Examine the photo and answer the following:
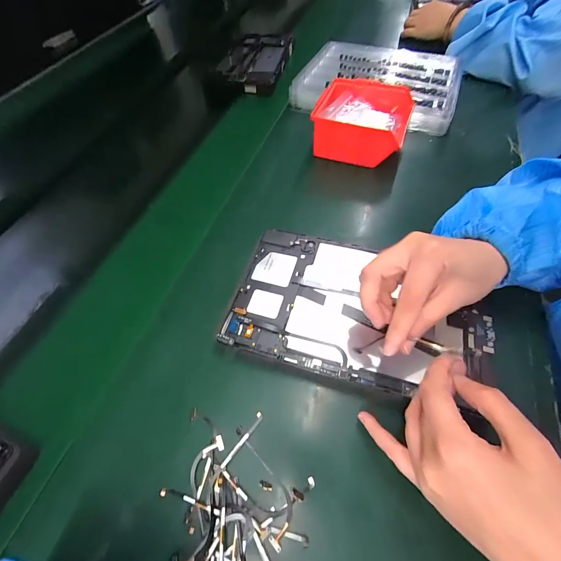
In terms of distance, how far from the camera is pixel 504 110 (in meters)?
0.628

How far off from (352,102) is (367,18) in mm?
707

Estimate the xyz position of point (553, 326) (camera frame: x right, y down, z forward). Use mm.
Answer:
(262, 44, 283)

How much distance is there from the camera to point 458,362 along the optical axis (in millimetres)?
225

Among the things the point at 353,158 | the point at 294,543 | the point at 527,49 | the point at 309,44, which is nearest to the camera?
the point at 294,543

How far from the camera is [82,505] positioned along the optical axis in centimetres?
24.3

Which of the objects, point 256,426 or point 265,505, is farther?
point 256,426

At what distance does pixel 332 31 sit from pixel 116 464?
1383 millimetres

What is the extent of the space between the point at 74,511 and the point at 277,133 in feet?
1.860

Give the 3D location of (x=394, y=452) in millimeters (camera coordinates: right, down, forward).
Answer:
(85, 127, 219)

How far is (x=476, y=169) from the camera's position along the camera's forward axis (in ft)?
2.326

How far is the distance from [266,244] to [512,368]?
0.286 metres

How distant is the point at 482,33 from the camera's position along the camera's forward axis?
1.815 ft

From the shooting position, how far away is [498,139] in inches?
26.30

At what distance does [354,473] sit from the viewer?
0.242m

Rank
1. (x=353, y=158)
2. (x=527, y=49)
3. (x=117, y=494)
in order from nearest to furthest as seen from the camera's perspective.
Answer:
(x=117, y=494) → (x=353, y=158) → (x=527, y=49)

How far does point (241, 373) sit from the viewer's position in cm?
29.6

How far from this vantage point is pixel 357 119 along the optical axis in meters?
0.465

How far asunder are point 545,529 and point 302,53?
1324 mm

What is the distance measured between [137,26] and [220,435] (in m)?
1.140

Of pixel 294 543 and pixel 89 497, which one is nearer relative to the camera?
pixel 294 543

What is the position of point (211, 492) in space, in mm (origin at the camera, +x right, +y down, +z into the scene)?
(-56, 172, 239)

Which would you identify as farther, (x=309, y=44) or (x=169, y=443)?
(x=309, y=44)
